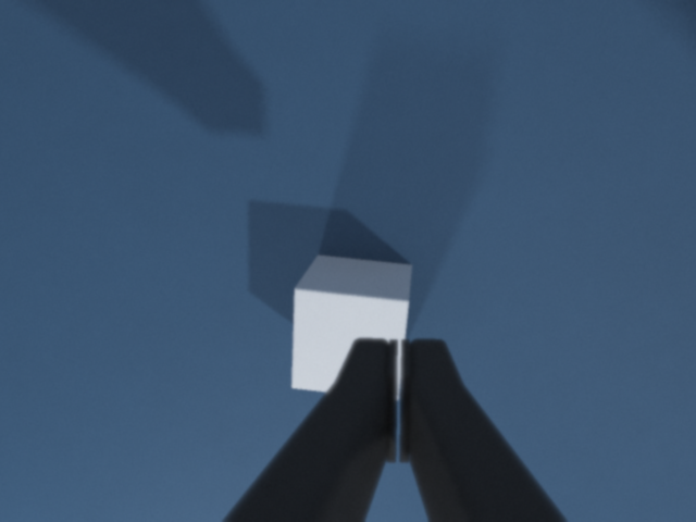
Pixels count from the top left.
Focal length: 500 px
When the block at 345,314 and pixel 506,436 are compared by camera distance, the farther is pixel 506,436.
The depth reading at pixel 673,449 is 21.7 centimetres.
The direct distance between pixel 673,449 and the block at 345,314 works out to 17.0 centimetres.
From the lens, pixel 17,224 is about 23.1 centimetres away.
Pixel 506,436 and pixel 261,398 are 11.7 centimetres apart.
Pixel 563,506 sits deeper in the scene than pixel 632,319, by 3.3 centimetres.
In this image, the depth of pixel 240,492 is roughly 26.0 centimetres.
